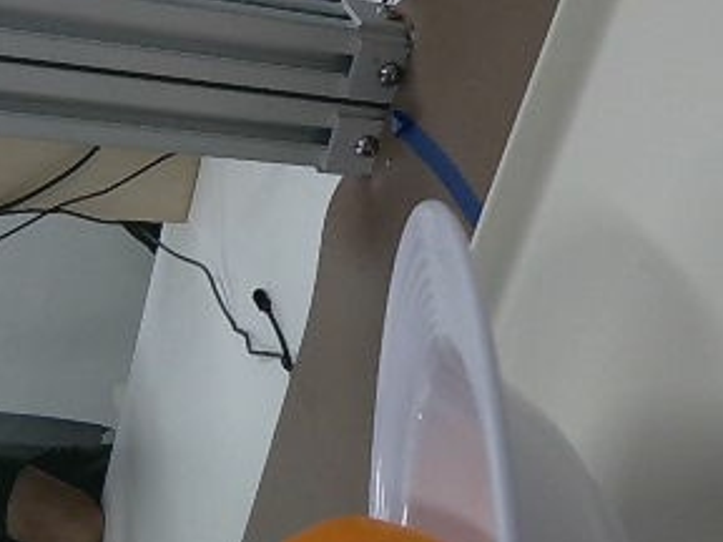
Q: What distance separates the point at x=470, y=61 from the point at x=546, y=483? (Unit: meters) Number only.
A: 0.233
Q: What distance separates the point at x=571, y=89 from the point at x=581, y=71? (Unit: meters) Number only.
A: 0.006
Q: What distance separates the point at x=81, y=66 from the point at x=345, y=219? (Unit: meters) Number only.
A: 0.140
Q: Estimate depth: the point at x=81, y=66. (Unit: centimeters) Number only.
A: 42.1
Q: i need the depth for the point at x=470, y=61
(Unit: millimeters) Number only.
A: 413
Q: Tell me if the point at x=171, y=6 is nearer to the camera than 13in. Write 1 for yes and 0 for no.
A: 0
